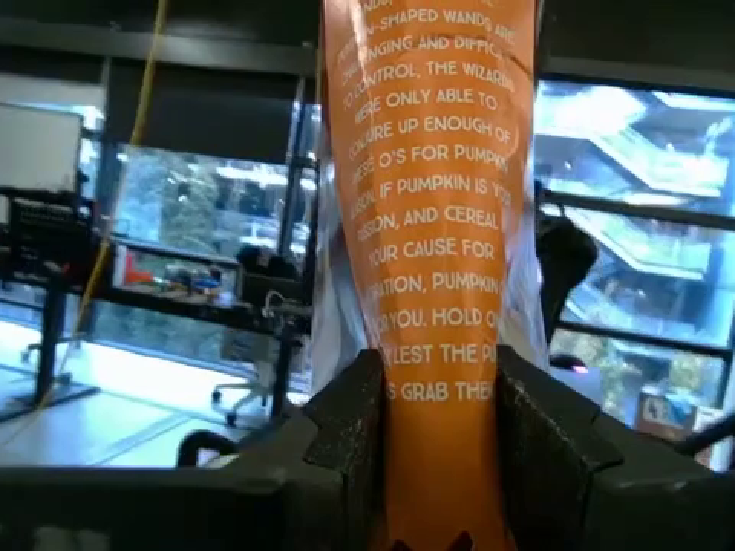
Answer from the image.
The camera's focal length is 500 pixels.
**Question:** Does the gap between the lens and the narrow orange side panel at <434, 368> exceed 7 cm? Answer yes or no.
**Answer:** yes

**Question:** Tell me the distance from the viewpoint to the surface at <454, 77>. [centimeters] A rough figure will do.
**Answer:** 10 cm from the camera.

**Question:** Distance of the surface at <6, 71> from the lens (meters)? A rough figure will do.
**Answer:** Somewhere near 3.60 m.

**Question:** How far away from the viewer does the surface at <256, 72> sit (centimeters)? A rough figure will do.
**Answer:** Roughly 336 cm.

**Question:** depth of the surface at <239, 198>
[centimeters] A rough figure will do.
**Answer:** Somewhere near 352 cm.

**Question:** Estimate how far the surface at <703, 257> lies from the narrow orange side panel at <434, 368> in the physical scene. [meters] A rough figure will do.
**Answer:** The distance is about 3.68 m.

